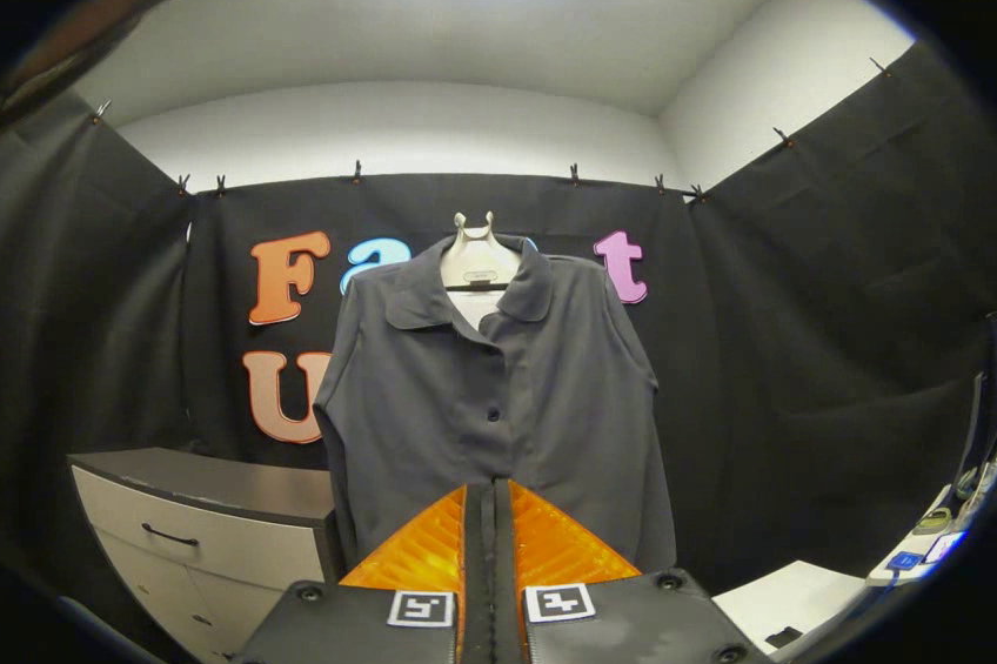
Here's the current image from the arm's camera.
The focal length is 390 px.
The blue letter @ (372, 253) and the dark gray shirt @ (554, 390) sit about 94cm from each other.
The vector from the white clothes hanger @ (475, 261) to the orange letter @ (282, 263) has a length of 91cm.
